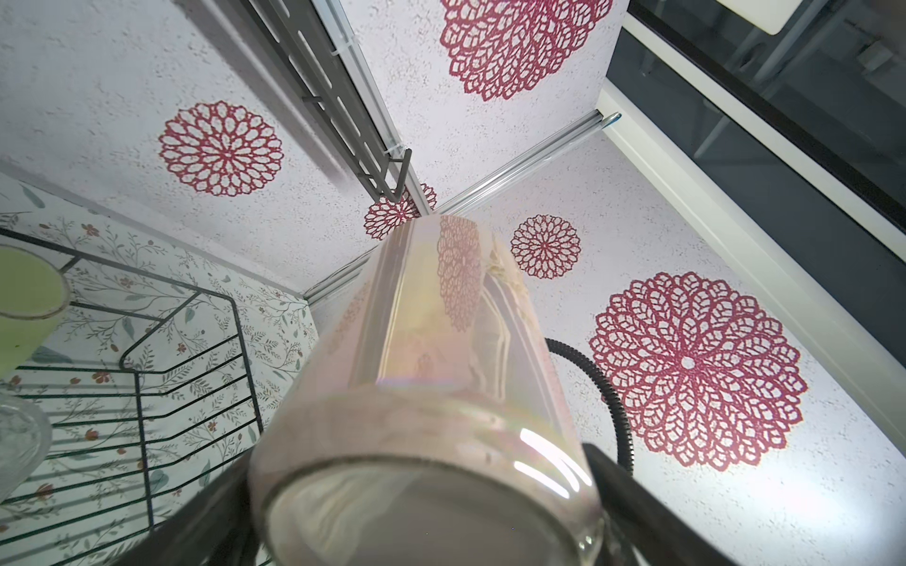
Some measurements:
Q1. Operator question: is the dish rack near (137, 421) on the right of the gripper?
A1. Nope.

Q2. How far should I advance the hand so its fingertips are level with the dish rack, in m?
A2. About 0.183 metres.

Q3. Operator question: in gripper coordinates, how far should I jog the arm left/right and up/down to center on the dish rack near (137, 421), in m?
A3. 0.324 metres to the left and 0.200 metres down.

